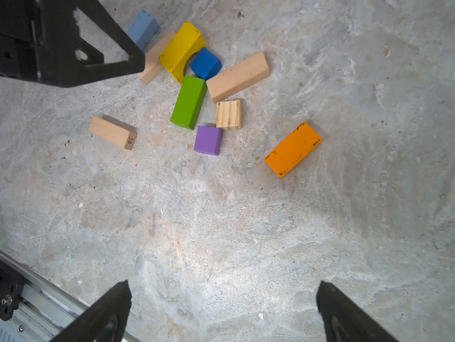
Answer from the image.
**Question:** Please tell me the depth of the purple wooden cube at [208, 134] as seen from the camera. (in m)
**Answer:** 0.238 m

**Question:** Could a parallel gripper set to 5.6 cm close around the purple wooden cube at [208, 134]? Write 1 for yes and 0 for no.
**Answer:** 1

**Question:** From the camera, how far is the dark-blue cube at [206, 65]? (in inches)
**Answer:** 9.6 in

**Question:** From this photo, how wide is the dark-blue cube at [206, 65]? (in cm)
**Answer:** 3.4 cm

